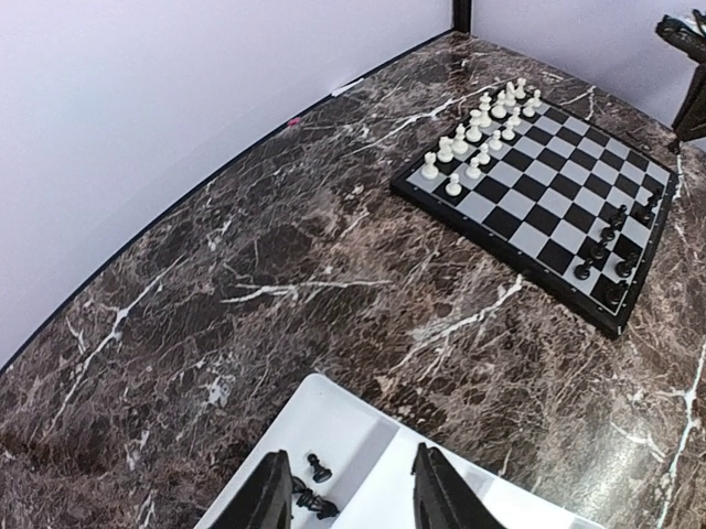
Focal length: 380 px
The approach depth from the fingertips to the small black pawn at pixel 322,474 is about 111 millimetres.
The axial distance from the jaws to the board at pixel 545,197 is 300 millimetres.
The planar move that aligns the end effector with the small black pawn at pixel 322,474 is 19 millimetres left and 165 millimetres down.
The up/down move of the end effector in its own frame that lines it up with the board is 6 millimetres up.
